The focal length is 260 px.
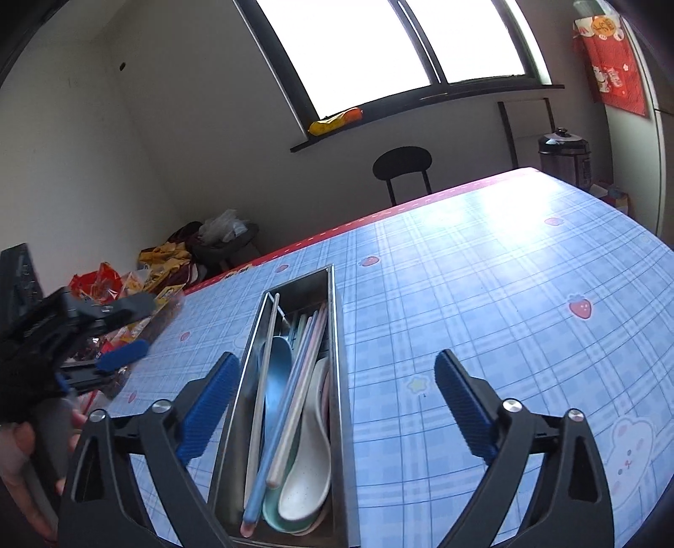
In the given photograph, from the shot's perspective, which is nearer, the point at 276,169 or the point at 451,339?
the point at 451,339

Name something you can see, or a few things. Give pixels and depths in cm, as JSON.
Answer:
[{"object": "metal tray", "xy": [339, 358], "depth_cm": 18.6}]

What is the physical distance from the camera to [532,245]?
0.235 metres

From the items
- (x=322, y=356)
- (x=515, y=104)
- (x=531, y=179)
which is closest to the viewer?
(x=322, y=356)

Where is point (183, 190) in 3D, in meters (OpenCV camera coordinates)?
(-0.841, -0.496, 1.195)

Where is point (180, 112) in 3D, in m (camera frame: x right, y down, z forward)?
(-0.811, -0.881, 0.965)

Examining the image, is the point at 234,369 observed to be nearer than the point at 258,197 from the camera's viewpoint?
Yes

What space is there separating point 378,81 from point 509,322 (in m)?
1.296

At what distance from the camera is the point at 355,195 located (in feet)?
3.837

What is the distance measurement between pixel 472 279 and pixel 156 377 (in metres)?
0.481

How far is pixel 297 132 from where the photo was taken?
1041 mm

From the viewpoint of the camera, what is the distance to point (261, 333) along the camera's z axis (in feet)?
0.865

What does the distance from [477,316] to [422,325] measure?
5.2cm

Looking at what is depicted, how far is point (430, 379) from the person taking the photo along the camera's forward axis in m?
0.178

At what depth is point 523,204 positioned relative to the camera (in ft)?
1.014

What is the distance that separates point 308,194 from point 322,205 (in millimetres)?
87

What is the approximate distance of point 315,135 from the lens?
1.040m

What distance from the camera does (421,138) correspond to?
100.6cm
